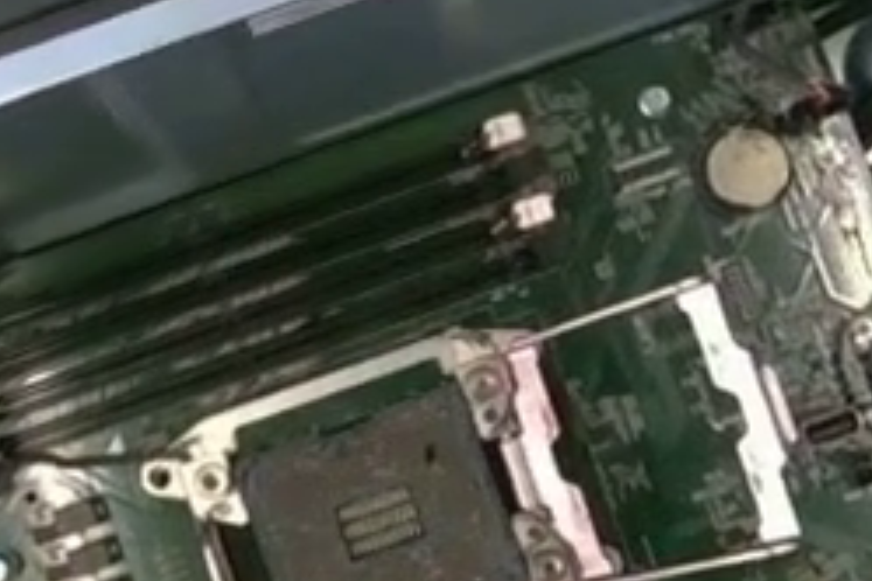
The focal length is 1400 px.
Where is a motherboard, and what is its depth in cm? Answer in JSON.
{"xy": [569, 344], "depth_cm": 34.1}
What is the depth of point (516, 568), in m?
0.333
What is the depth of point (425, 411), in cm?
33.7
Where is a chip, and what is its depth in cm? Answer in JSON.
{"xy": [379, 512], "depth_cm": 33.6}
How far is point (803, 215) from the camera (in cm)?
34.2
